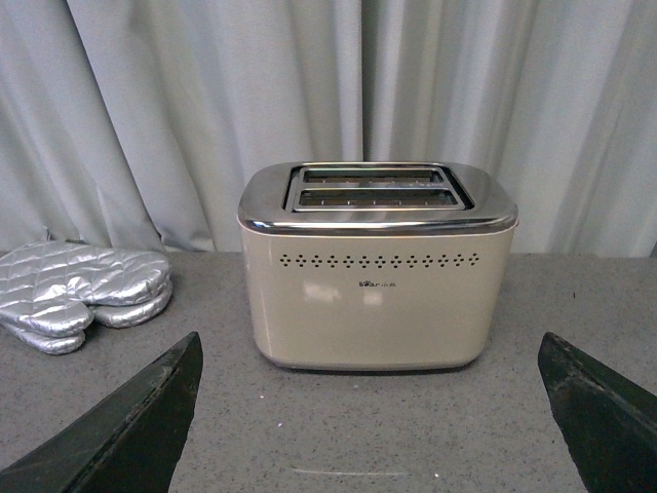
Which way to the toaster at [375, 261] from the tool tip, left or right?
right
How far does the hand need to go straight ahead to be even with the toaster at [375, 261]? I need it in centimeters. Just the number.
21.6
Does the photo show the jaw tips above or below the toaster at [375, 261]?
below
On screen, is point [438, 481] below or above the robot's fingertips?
below
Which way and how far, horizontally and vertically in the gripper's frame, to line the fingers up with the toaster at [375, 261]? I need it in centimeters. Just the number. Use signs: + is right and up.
[3.0, -10.9]
